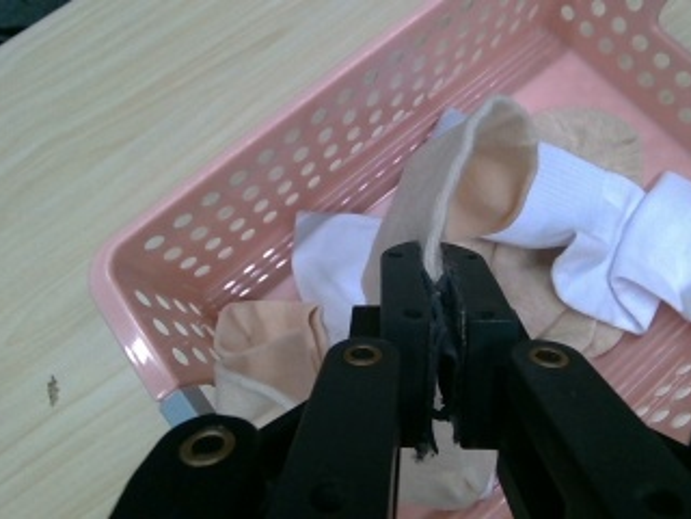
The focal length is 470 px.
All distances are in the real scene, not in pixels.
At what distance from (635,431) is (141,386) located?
262 millimetres

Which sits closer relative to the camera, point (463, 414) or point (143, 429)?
point (463, 414)

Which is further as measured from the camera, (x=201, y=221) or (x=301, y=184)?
(x=301, y=184)

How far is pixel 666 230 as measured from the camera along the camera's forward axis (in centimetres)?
23.5

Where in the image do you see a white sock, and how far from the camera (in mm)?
[644,245], 231 mm

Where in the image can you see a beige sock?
(478, 171)

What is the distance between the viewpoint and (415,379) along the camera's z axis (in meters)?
0.08

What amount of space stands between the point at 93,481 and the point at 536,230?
0.871 ft

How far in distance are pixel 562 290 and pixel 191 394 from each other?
0.562 feet

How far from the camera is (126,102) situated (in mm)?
311

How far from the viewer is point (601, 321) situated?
22.8cm

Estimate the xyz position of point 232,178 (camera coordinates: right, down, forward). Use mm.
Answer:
(-49, -36, 211)

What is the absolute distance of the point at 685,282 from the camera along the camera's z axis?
0.749ft

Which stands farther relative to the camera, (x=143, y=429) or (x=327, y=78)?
(x=143, y=429)

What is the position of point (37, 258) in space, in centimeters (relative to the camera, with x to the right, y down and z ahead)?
(-18.0, -0.1, 29.3)

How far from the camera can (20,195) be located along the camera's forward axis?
30.4cm

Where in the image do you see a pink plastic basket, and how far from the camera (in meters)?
(255, 228), 0.253 meters

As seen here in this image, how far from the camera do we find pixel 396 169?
0.27 metres

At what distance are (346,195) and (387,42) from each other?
9.0 centimetres

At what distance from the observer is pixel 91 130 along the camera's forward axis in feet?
1.02
